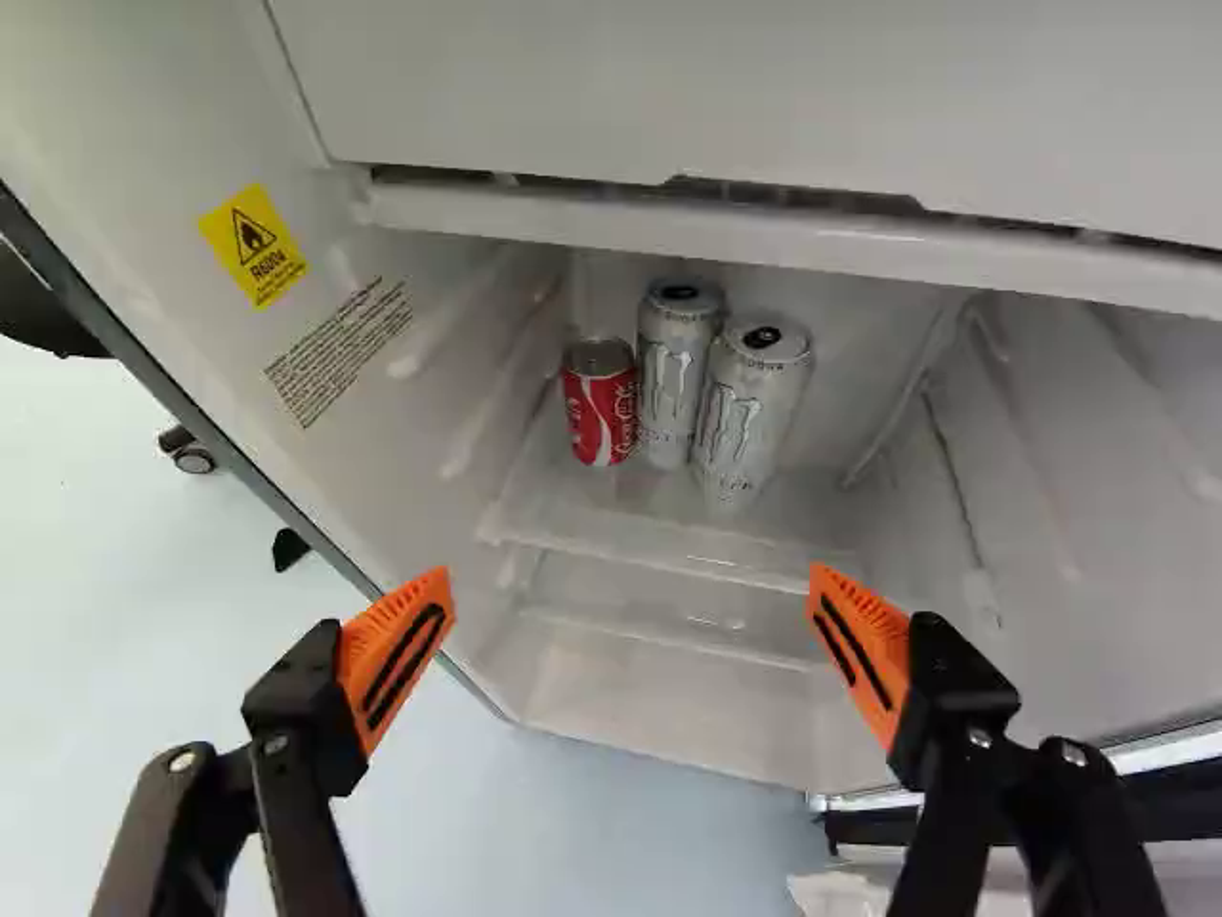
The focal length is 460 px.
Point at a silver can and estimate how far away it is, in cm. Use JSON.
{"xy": [680, 314], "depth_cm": 29.1}
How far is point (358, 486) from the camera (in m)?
0.228
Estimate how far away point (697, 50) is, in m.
0.123
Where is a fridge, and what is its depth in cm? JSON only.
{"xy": [969, 190], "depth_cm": 13.9}
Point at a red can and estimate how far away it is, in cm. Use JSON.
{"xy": [600, 363], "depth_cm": 33.8}
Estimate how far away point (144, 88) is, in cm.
11.2
